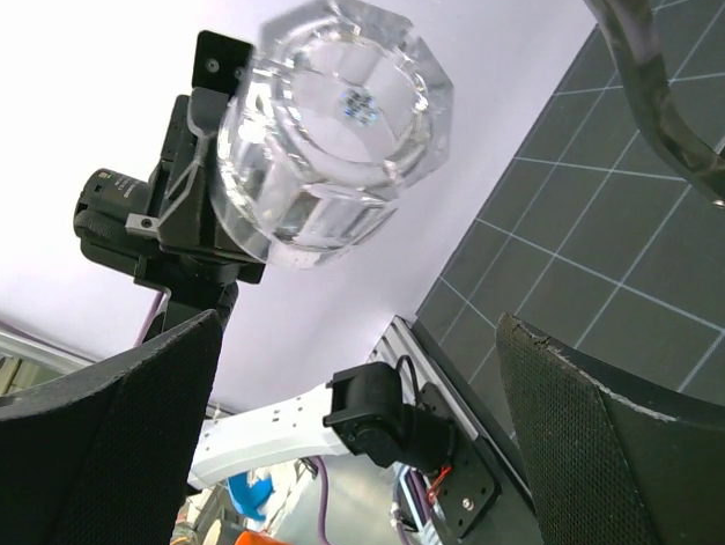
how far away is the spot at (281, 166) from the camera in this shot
Roughly 5.4 inches.
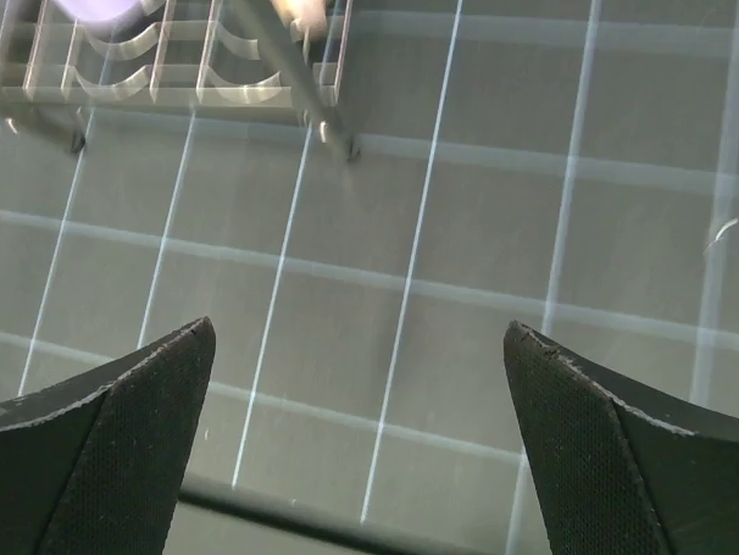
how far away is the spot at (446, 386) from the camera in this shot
Roughly 13.7 inches.
